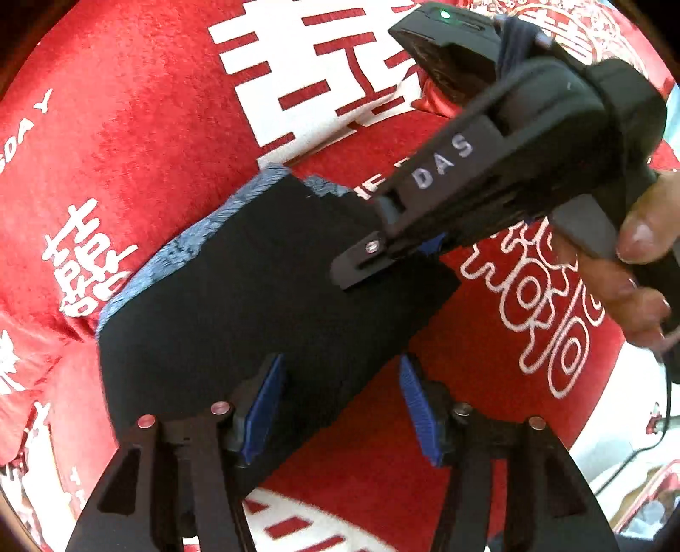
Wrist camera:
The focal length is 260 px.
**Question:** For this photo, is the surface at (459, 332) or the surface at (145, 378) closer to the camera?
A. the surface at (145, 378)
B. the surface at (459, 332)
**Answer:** A

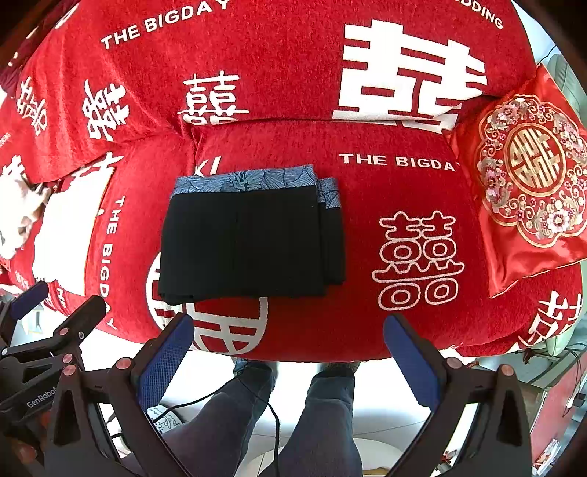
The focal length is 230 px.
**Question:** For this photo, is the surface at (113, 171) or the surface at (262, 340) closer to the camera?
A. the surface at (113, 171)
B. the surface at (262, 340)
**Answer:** B

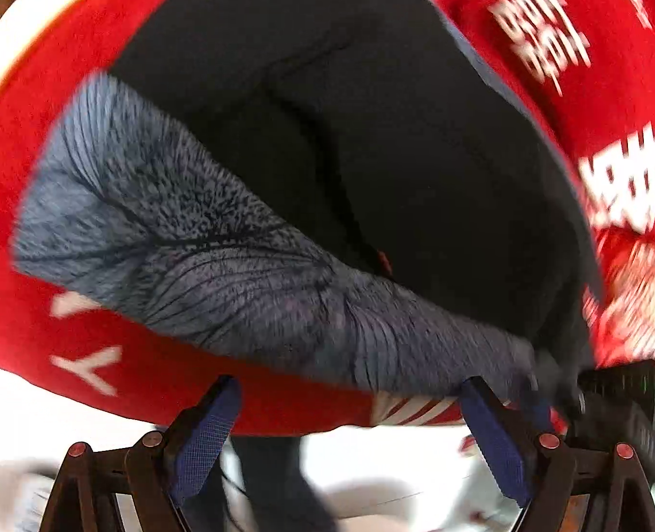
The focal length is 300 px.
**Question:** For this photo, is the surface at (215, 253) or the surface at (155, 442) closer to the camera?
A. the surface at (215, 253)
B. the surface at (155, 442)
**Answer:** B

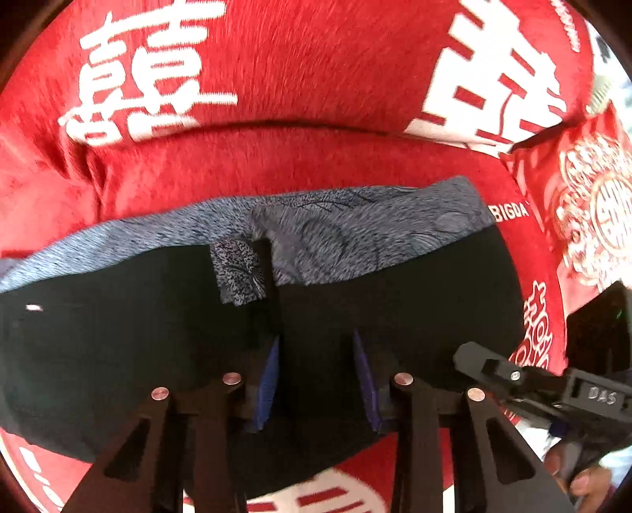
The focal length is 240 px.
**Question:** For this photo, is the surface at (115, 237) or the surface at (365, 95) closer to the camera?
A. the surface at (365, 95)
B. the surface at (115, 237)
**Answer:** B

